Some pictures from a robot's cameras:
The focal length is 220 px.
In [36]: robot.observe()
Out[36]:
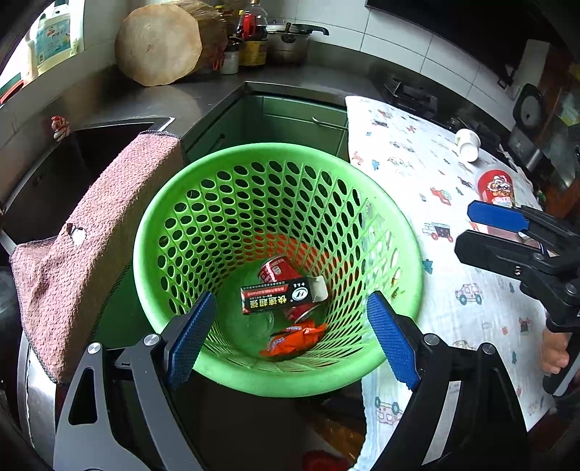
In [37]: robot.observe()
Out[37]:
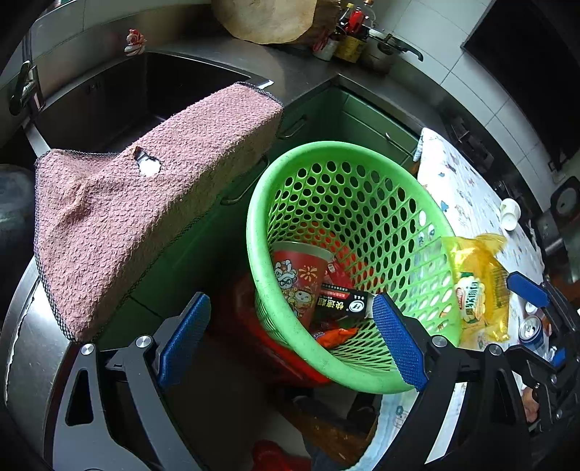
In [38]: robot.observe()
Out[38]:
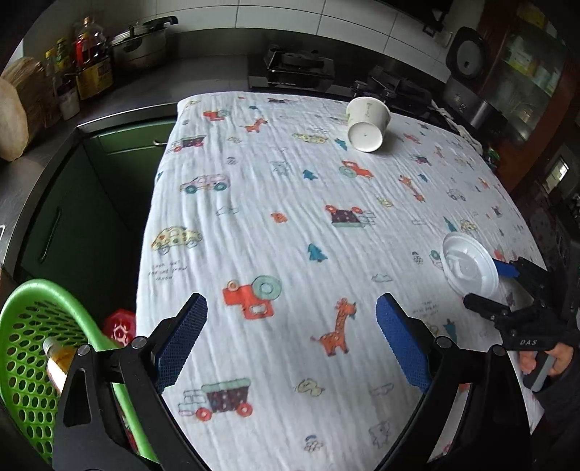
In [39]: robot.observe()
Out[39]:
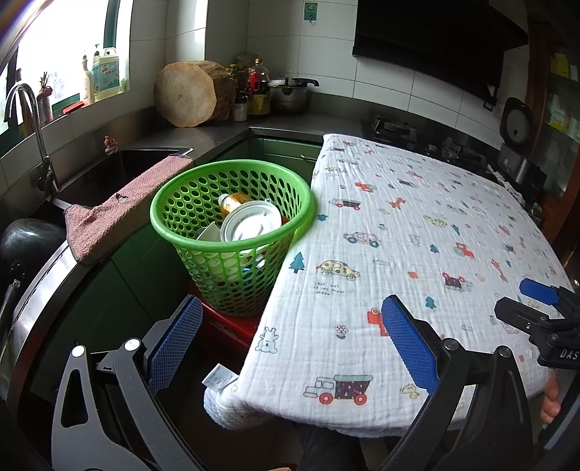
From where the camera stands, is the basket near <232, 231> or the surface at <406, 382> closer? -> Should be the surface at <406, 382>.
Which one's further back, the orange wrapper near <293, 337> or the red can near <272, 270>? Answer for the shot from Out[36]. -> The red can sits farther back.
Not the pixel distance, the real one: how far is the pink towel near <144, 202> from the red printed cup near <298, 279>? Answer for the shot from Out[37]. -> They're about 198 millimeters apart.
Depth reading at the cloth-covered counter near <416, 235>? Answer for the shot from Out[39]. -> The camera is 317 millimeters from the cloth-covered counter near <416, 235>.
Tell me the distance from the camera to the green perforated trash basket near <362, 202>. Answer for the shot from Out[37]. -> I'd estimate 321 millimeters.
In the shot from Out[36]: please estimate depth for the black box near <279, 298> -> Estimated at 319 millimeters.
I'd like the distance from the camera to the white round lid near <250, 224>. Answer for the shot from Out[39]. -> It's roughly 344 millimeters from the lens.
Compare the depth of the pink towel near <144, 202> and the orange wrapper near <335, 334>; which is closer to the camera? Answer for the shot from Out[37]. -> The pink towel.
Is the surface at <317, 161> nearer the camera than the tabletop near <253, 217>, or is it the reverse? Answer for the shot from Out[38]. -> That's the tabletop near <253, 217>.
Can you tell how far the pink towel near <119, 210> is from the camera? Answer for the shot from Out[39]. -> It's about 338 millimeters away.
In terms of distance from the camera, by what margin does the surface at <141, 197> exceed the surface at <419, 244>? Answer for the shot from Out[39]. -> 73 millimeters farther.
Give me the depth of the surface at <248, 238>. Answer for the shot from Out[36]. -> Close to 369 millimeters.
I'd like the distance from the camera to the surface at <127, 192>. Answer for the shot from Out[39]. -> About 382 millimeters.
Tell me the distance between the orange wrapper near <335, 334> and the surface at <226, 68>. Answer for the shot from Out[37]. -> About 512 millimeters.
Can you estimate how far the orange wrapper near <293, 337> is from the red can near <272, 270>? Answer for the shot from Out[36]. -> Best guess: 118 millimeters.
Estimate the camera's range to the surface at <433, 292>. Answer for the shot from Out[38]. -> 192 millimeters or so.
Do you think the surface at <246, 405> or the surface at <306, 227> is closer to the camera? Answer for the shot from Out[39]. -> The surface at <246, 405>.
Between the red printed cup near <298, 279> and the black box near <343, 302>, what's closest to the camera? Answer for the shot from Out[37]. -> Looks like the red printed cup.
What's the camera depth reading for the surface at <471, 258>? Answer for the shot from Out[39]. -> I'd say 281 millimeters.
